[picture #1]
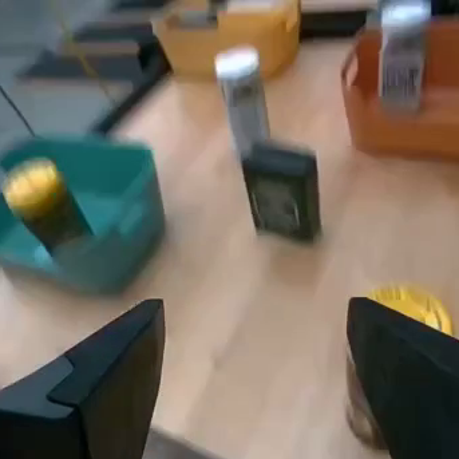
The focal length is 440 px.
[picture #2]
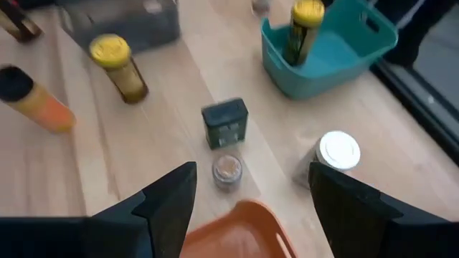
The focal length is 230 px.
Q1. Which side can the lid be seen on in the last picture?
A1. Left.

